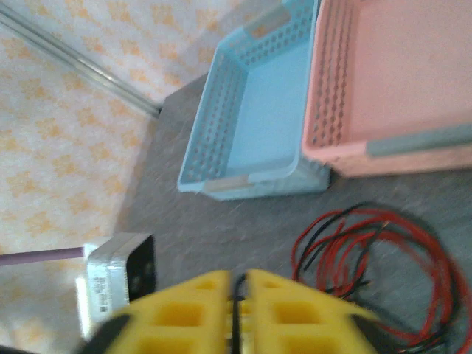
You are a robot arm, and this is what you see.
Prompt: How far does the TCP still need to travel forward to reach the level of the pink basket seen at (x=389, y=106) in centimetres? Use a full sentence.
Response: Depth-wise, along the approach, the pink basket seen at (x=389, y=106) lies in front of the fingers by 26.0 centimetres.

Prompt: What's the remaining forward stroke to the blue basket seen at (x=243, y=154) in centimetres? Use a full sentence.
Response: For the fingertips to be even with the blue basket seen at (x=243, y=154), the arm must advance 37.4 centimetres.

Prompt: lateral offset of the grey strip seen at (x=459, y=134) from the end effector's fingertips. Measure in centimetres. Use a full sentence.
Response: The off-center distance of the grey strip seen at (x=459, y=134) from the gripper centerline is 14.9 centimetres right.

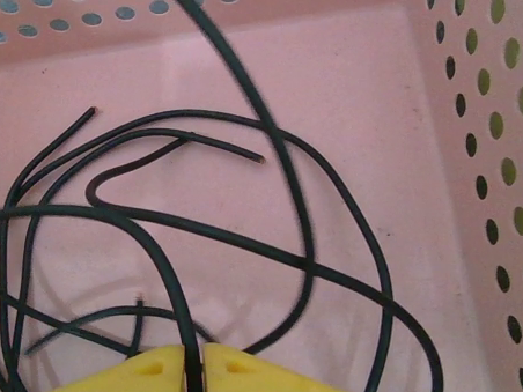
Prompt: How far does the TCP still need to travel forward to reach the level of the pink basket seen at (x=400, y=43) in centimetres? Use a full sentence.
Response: Depth-wise, along the approach, the pink basket seen at (x=400, y=43) lies in front of the fingers by 12.4 centimetres.

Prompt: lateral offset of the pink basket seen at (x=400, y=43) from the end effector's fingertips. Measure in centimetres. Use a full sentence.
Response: The off-center distance of the pink basket seen at (x=400, y=43) from the gripper centerline is 8.4 centimetres right.

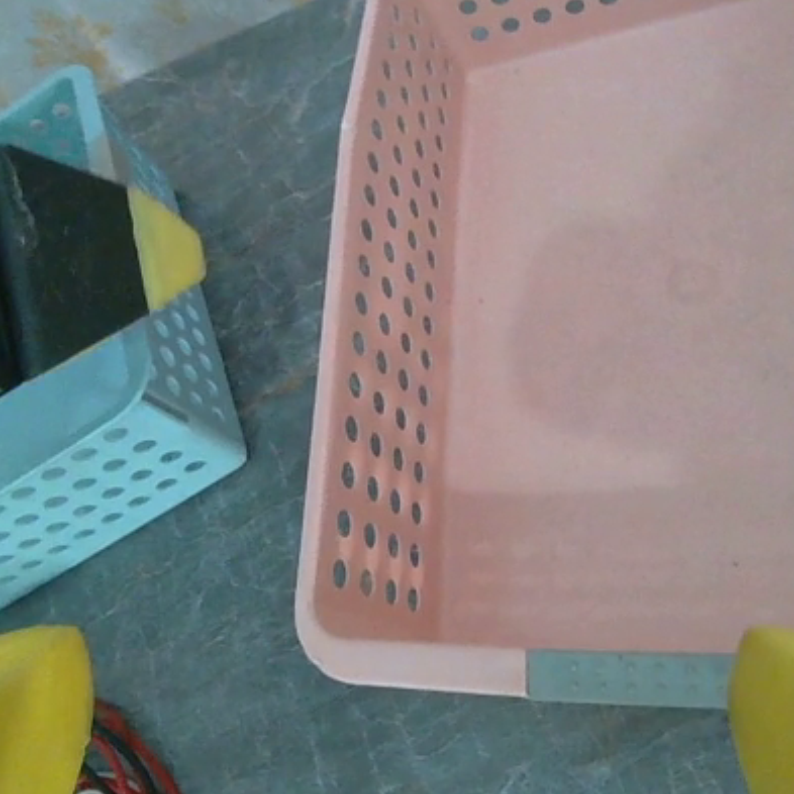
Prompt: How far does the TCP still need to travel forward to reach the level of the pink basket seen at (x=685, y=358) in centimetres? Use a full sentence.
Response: Depth-wise, along the approach, the pink basket seen at (x=685, y=358) lies in front of the fingers by 18.6 centimetres.

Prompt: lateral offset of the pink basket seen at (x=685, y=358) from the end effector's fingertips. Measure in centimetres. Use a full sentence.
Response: The off-center distance of the pink basket seen at (x=685, y=358) from the gripper centerline is 9.9 centimetres right.

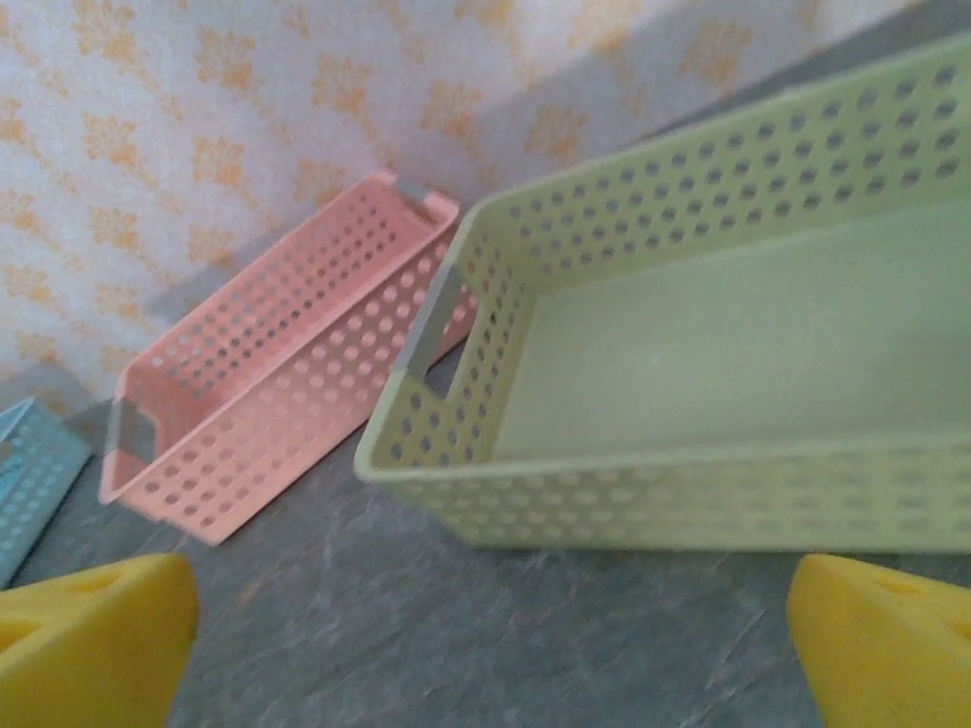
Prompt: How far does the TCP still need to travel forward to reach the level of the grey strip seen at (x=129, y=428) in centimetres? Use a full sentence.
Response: Depth-wise, along the approach, the grey strip seen at (x=129, y=428) lies in front of the fingers by 30.6 centimetres.

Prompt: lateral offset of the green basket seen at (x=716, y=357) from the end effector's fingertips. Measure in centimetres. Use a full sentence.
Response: The off-center distance of the green basket seen at (x=716, y=357) from the gripper centerline is 11.7 centimetres right.

